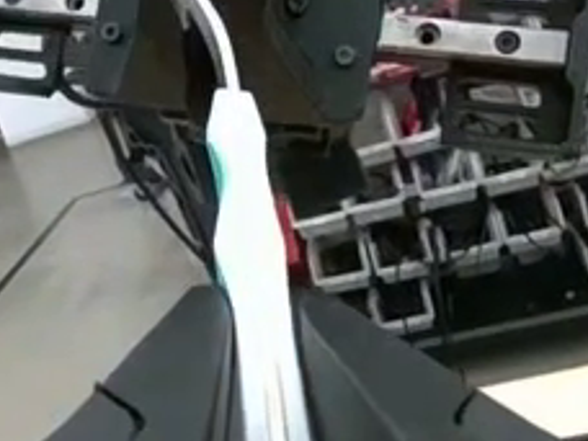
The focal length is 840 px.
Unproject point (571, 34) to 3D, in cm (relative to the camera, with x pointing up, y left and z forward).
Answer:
(4.9, -7.2, 23.0)

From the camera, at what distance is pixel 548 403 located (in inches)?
27.78

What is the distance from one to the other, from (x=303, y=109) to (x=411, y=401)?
0.464 feet

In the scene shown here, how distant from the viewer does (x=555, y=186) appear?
2185 mm

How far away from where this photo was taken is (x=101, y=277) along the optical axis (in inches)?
141.45

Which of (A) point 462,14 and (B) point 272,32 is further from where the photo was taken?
(A) point 462,14

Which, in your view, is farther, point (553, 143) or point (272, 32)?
point (553, 143)

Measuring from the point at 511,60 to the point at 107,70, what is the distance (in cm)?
10.8

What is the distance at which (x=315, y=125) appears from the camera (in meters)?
0.214

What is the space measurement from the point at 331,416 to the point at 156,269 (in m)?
3.488

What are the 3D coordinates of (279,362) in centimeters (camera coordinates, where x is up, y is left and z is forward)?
(-1.5, 0.2, 9.3)

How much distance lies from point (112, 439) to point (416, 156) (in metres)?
2.135

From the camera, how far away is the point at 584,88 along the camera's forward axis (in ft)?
0.757

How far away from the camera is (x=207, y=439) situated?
2.65 inches

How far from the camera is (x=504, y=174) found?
2.172 meters

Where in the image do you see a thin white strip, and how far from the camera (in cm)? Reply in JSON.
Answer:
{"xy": [243, 199], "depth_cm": 11.0}

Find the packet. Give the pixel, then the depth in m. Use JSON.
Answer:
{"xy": [259, 419], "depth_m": 0.088}

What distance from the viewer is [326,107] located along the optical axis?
0.709ft

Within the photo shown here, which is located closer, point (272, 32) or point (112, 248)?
point (272, 32)
